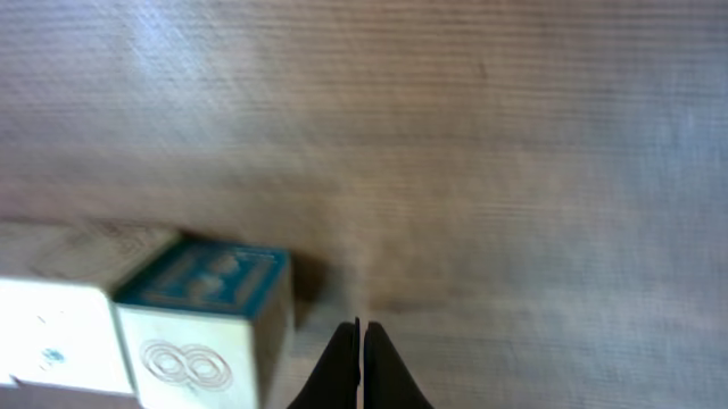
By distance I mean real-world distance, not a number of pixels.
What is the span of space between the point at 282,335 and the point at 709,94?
11.0cm

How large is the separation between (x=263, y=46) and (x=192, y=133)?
0.028m

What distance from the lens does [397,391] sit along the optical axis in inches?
2.37

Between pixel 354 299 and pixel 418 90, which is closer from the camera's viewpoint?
pixel 418 90

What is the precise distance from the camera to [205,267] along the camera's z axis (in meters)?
0.089

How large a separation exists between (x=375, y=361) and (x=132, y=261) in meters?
0.060

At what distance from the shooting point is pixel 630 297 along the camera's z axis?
96mm

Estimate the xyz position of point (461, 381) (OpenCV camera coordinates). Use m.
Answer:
(0.031, 0.054, 0.112)

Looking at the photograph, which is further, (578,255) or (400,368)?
(578,255)

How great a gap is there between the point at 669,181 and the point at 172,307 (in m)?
0.113

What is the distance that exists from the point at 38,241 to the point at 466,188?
0.108 meters

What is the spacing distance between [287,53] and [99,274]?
2.48 inches

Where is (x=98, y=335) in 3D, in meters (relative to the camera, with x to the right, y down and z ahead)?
(-0.056, 0.028, 0.078)

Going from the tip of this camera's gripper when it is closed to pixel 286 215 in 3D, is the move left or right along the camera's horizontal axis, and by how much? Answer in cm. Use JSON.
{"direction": "left", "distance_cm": 1.9}

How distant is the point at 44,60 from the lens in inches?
3.43

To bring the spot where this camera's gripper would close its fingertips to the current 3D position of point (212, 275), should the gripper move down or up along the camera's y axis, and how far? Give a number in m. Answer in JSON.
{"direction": "up", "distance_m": 0.018}

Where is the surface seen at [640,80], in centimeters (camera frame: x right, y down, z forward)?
(5.9, -2.6, 7.7)

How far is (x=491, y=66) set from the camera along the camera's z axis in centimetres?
7.9

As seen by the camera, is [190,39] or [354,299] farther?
[354,299]

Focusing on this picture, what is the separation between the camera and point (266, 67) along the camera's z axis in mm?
83

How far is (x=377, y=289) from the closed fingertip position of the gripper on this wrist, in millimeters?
14

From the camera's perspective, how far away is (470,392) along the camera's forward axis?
0.114 metres

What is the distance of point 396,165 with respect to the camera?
8.9 centimetres

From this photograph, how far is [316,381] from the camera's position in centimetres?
6.3

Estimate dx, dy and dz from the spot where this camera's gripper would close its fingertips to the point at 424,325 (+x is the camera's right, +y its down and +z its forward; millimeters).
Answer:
(19, 0, 11)
